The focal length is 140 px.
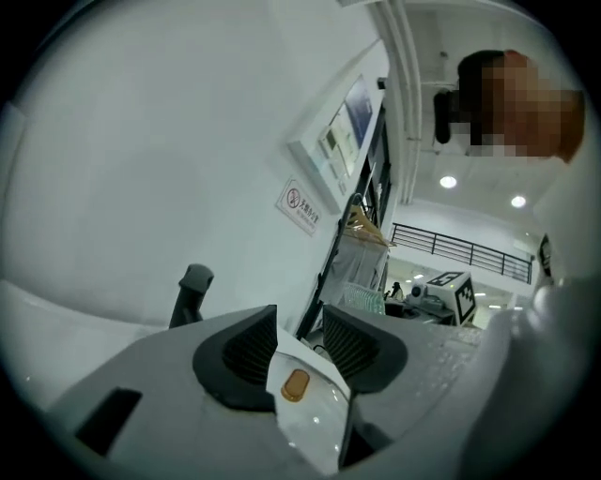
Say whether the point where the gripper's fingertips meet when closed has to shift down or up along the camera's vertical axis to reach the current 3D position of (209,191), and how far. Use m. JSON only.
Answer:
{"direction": "up", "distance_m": 0.148}

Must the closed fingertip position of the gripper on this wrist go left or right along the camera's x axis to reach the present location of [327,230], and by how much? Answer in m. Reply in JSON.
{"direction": "right", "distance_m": 0.120}

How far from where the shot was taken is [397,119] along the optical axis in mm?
2289

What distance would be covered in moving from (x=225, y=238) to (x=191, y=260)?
0.09 metres

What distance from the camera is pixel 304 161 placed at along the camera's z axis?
17.14 inches

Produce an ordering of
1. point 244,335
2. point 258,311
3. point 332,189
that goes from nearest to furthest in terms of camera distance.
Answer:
point 244,335 < point 258,311 < point 332,189

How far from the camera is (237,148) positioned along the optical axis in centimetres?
27.6

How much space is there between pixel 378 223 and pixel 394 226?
2.25m

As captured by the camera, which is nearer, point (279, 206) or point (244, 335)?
point (244, 335)

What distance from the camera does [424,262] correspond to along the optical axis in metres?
4.03

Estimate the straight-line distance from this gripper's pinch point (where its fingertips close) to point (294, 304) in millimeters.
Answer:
548

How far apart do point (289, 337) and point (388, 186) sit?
5.65m

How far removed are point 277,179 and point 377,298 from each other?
38.1 cm

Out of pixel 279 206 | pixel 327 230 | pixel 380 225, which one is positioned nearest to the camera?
pixel 279 206

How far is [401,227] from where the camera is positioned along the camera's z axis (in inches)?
190.05

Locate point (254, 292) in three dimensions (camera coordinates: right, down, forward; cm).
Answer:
(-14.3, 17.0, 40.9)

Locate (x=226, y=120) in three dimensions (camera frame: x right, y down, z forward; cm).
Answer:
(-15.9, -25.2, 23.3)

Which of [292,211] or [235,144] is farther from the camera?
[292,211]

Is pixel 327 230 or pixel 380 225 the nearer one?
pixel 327 230

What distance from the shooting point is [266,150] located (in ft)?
1.11

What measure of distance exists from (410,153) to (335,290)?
14.744ft

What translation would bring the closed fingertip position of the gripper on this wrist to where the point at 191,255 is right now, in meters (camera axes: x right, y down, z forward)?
(-0.238, -0.014, 0.144)

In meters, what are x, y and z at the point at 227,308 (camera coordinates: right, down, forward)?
(-0.201, 0.200, 0.343)

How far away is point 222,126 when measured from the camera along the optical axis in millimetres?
231

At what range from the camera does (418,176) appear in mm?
3988

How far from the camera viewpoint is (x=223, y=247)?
313 mm

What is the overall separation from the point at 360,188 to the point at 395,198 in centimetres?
350.2
